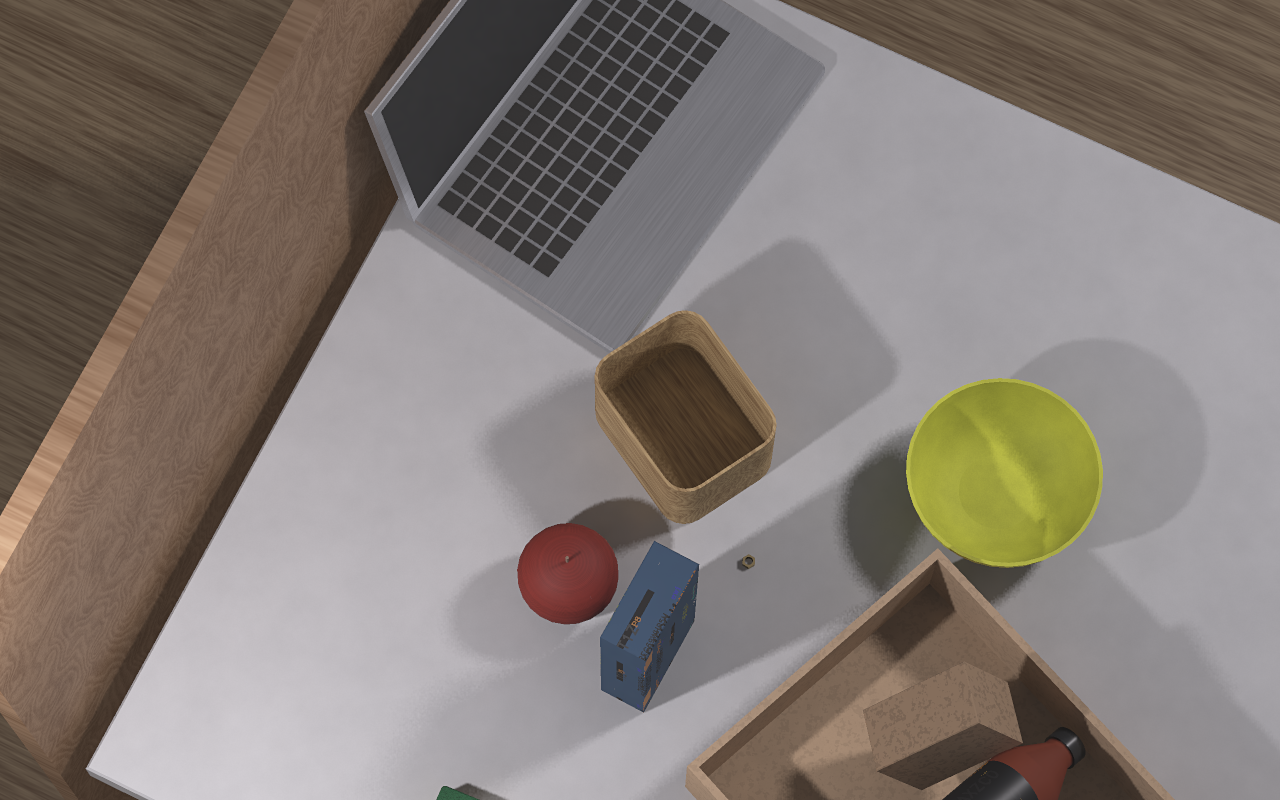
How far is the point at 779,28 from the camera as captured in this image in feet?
9.539

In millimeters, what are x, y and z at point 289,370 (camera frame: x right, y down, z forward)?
(-288, -24, 2858)

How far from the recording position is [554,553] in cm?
268.9

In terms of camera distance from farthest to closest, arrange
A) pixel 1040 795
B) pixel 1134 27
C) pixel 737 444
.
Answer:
pixel 1134 27, pixel 737 444, pixel 1040 795

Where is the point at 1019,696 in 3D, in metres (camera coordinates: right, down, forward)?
(0.298, 0.233, 2.726)

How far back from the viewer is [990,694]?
8.607 feet

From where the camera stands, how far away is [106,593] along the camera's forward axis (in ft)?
8.595

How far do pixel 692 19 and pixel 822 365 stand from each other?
31.8cm

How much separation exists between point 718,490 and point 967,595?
0.212 meters

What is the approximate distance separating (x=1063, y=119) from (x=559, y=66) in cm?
89.2

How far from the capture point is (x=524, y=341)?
2819 mm

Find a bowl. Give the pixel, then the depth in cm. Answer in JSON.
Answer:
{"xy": [1004, 472], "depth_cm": 278.3}

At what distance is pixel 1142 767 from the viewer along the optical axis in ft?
8.648

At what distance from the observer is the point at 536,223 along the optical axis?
283.7 cm

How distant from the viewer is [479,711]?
2723 millimetres

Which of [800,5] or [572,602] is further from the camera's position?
[800,5]

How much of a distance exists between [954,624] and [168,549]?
2.044ft

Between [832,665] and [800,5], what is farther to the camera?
[800,5]
